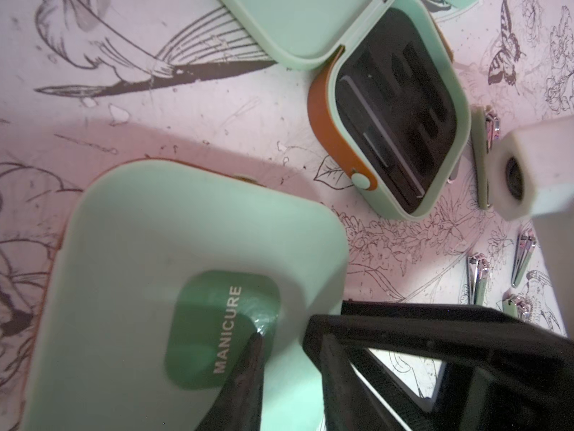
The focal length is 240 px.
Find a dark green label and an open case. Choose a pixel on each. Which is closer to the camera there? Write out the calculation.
Dark green label: pixel (192, 328), depth ≈ 8.4 cm
Open case: pixel (394, 123), depth ≈ 14.9 cm
Compare the depths: 8.4 < 14.9
Closer to the camera: dark green label
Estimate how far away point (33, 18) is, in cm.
8.2
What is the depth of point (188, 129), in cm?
10.5
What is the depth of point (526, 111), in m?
0.264
